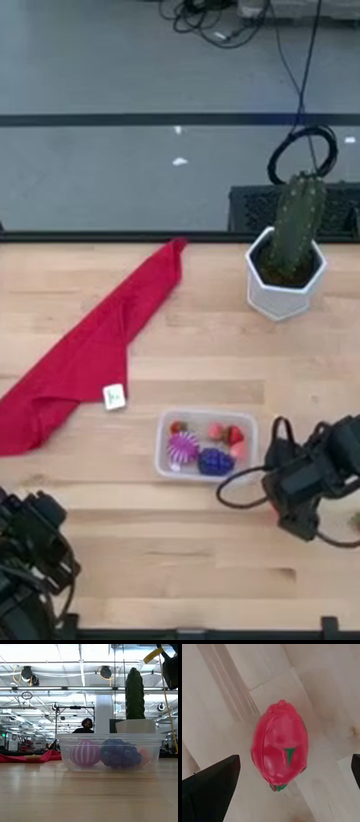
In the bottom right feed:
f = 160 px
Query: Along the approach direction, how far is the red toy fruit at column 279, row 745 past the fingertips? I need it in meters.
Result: Measured along the approach axis, the fingertips are short of the red toy fruit at column 279, row 745 by 0.006 m.
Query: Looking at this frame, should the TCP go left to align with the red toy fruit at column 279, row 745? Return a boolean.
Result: True
